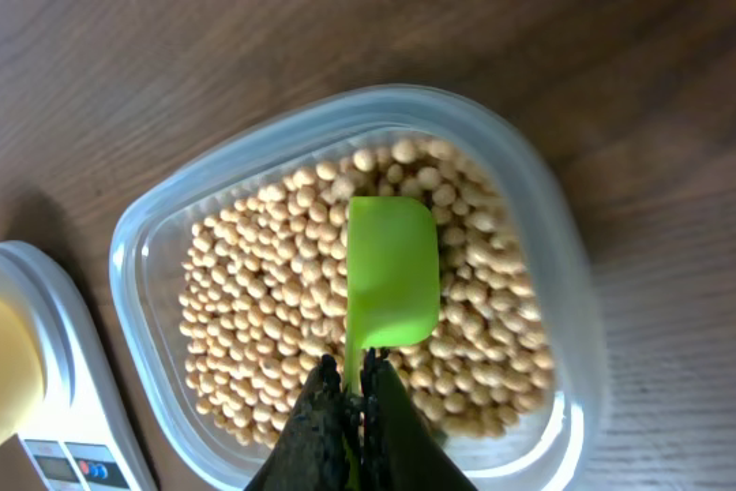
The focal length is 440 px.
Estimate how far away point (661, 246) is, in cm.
14.1
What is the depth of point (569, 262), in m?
0.094
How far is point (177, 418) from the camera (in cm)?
17.6
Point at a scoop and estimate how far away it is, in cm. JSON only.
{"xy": [391, 224], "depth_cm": 11.7}
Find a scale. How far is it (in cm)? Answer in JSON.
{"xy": [77, 437], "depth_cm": 33.5}
